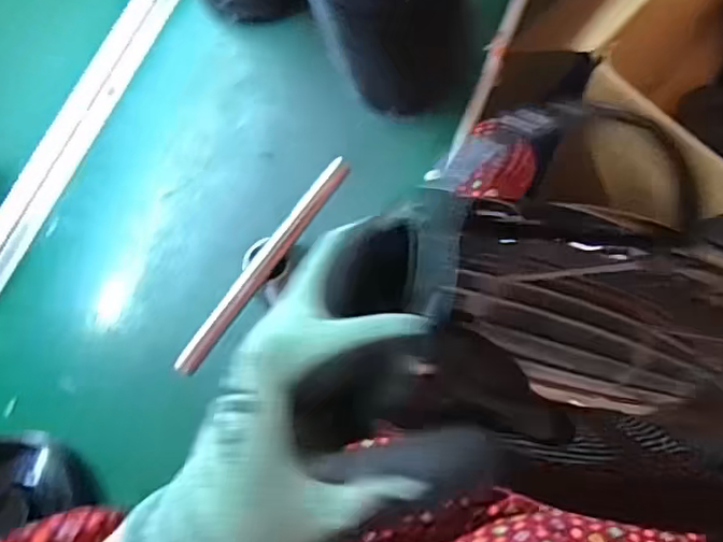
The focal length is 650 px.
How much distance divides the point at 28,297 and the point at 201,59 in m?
0.266

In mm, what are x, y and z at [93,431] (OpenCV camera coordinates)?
(-212, 126, 609)

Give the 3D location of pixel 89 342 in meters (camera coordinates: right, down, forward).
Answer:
(-0.223, 0.054, 0.622)

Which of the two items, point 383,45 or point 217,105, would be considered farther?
point 217,105

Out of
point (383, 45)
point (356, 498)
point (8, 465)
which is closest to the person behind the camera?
point (356, 498)

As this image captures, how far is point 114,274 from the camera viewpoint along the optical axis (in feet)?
2.072

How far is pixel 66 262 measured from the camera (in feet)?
2.113

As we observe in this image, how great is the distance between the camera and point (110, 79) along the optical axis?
68.0 cm

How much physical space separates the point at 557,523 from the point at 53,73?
801mm

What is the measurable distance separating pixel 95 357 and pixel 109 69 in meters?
0.282

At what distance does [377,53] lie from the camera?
544 mm

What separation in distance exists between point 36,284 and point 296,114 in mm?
271

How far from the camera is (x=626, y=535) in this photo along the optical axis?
1.257 ft

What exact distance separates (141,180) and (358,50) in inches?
9.67

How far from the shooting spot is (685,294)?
25.7cm

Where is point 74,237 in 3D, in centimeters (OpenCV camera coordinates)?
(-25.0, -3.8, 64.9)

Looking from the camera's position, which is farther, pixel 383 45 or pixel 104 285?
pixel 104 285

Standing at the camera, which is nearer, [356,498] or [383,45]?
[356,498]

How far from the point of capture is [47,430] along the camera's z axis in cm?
62.0

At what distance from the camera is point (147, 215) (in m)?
0.638

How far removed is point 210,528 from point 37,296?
0.465 metres

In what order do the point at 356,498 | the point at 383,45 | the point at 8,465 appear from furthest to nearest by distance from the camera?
the point at 8,465
the point at 383,45
the point at 356,498

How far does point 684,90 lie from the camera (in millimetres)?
969
